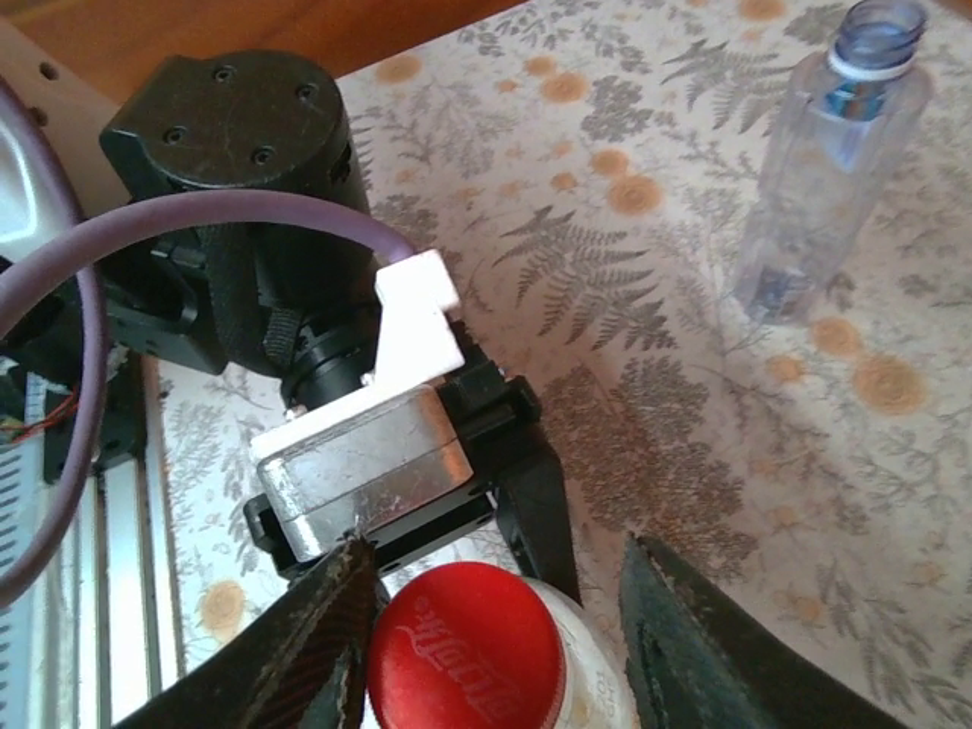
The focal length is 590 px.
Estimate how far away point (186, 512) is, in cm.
38.3
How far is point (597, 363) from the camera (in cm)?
38.4
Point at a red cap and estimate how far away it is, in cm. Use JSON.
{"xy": [463, 652], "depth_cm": 8.4}
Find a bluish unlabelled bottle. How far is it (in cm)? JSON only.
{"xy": [828, 183], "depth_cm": 27.6}
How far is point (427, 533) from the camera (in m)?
0.217
